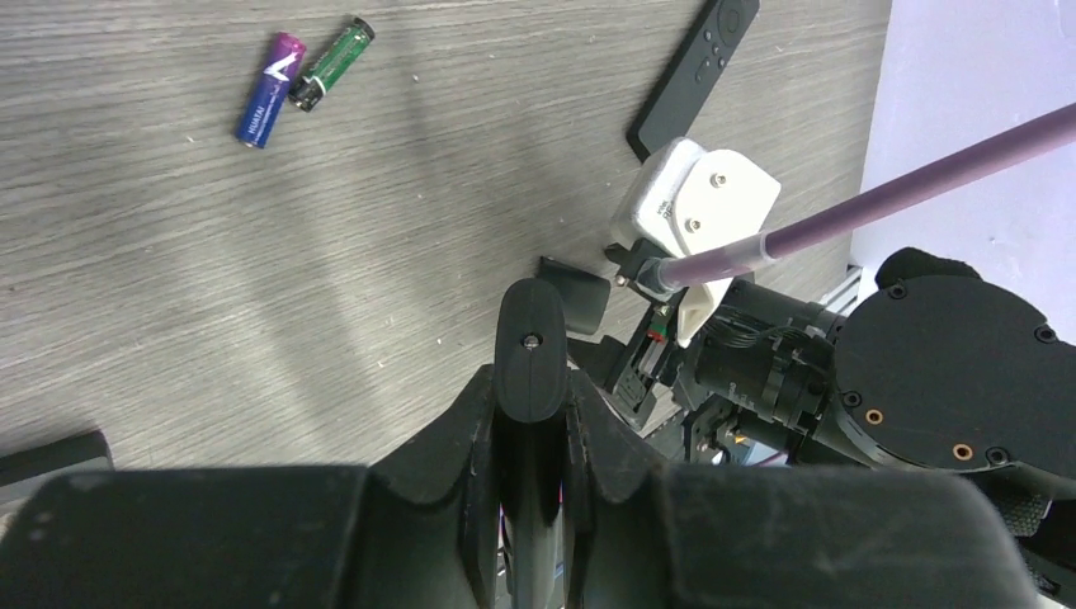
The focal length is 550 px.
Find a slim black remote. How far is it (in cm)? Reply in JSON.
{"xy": [662, 121], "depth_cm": 35.5}
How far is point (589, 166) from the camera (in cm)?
33.7
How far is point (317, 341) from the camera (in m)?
0.250
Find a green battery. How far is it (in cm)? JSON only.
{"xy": [322, 75], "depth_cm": 21.2}
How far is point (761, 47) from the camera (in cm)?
43.0
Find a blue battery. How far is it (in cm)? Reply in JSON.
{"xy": [286, 56], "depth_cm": 20.2}
